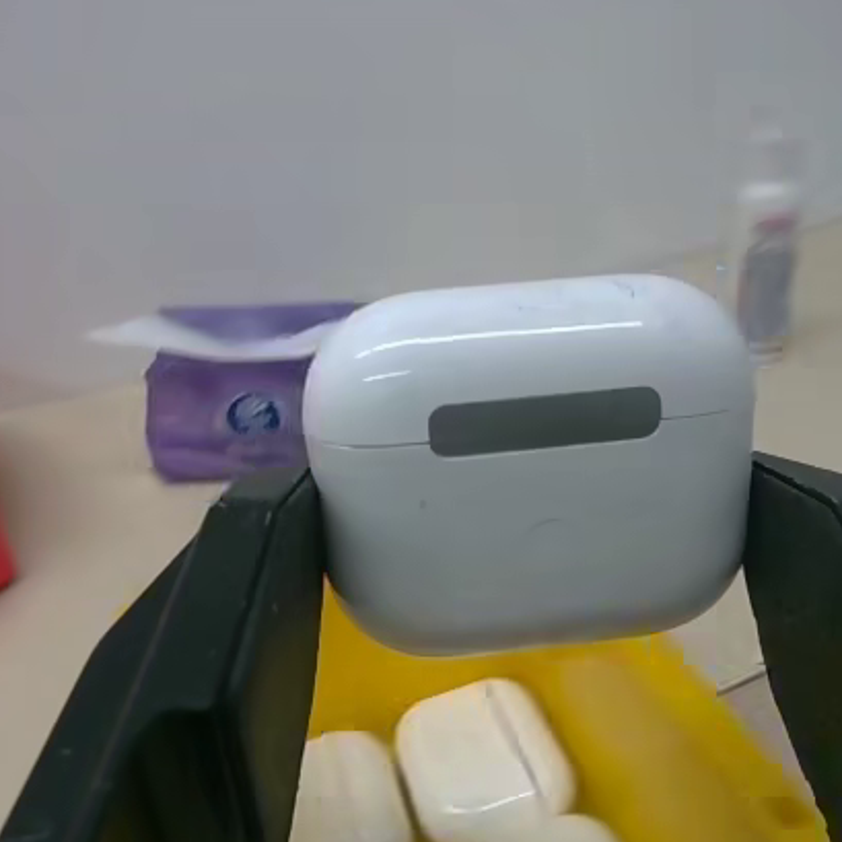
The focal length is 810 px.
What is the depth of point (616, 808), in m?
0.21
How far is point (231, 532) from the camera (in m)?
0.08
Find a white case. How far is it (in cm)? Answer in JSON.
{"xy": [528, 449], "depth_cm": 8.4}
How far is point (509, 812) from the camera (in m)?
0.21
